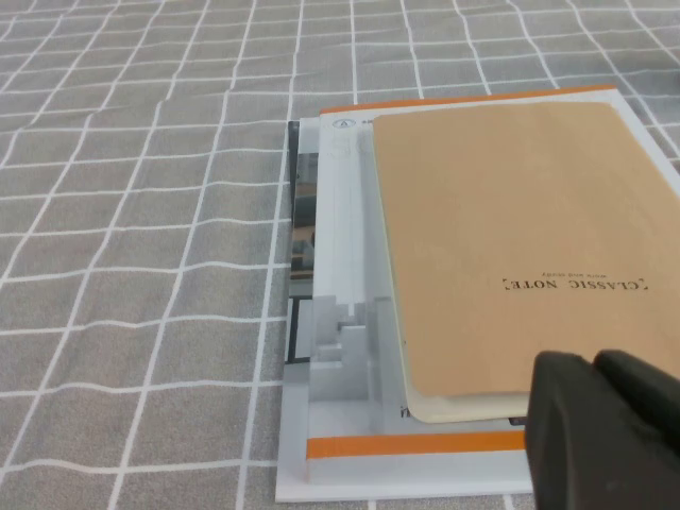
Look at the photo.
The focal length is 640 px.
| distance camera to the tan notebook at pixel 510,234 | 29.1 centimeters |
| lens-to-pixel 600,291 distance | 26.1 centimeters |
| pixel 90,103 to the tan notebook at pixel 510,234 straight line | 36.0 centimeters |
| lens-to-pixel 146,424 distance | 26.9 centimeters |
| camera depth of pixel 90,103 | 50.4 centimeters |
